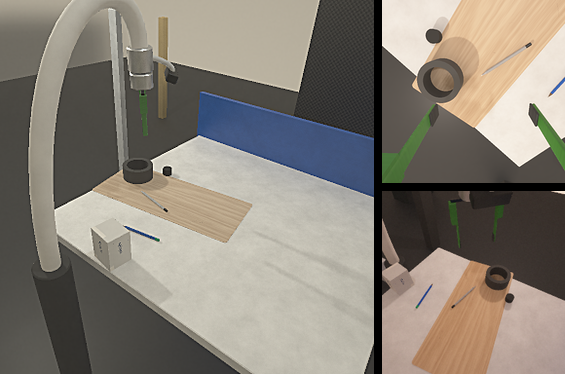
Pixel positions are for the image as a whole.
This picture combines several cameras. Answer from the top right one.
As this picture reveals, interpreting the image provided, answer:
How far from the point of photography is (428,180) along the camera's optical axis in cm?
175.1

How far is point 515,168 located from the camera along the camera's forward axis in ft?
5.112

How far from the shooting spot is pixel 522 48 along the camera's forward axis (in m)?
0.345

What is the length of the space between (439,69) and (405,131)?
4.572 feet

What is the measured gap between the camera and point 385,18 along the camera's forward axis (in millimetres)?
365

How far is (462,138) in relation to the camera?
1.504 m

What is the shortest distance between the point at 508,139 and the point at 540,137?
94 mm

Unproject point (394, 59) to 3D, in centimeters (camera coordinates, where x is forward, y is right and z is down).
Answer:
(130.2, -68.6, -27.8)

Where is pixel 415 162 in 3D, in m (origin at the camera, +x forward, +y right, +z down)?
(1.677, -0.656, 0.805)

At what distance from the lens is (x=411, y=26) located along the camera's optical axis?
1.196 ft

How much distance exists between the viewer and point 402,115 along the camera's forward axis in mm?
1487

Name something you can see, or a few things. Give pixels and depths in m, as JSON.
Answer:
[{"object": "cylinder", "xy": [434, 36], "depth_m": 0.342}, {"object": "pen", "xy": [507, 58], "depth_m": 0.355}]

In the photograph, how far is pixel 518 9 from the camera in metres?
0.326
